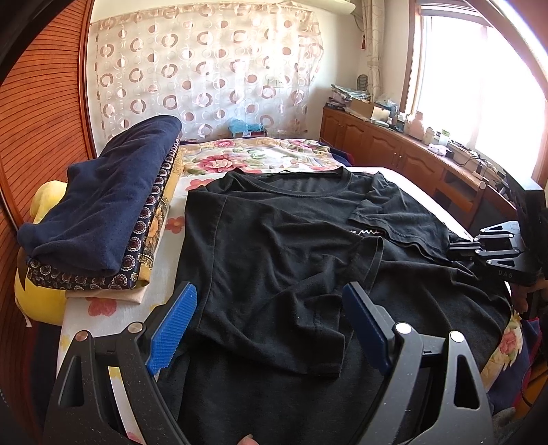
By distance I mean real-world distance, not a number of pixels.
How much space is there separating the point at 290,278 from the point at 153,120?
1.015 ft

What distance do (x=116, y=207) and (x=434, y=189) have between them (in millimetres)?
1519

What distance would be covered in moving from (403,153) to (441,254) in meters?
1.36

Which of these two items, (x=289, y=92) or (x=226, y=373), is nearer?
(x=226, y=373)

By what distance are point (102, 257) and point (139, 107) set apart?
2010 mm

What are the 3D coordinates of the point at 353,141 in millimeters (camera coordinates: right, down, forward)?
(766, -807, 1689)

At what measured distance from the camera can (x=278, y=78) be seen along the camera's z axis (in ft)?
5.37

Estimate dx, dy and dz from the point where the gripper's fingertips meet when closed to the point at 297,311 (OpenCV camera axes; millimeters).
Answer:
(23, 31, 33)

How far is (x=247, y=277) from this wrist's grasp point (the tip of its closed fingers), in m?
0.07

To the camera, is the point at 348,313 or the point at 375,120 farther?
the point at 375,120

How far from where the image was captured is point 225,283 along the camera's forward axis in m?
0.19

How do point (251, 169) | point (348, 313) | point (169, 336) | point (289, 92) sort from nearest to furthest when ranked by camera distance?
point (169, 336), point (348, 313), point (251, 169), point (289, 92)

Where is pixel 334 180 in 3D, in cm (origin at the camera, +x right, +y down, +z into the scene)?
(12.6, -9.8, 38.7)

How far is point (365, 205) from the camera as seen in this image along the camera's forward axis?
1.025ft

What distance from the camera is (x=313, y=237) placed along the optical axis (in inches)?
9.56

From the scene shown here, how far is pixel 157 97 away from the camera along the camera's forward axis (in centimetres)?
142.1

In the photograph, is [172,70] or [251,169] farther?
[172,70]

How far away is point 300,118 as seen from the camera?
196.7 cm

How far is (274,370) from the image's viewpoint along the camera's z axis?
5.27 inches

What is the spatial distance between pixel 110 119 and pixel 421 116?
8.888ft

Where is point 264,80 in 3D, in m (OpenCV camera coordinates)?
(-0.041, -1.412, 1.629)

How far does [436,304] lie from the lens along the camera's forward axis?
17.0 centimetres

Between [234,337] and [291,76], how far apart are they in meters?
2.18

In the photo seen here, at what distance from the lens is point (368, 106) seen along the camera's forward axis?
1.44 meters

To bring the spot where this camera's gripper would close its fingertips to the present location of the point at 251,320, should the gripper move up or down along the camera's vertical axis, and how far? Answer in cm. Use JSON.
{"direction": "down", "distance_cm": 3.9}

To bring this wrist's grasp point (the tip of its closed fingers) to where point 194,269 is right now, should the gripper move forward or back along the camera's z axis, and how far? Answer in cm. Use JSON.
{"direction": "forward", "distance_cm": 6.5}

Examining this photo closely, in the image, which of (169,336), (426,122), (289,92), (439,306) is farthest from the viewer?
(289,92)
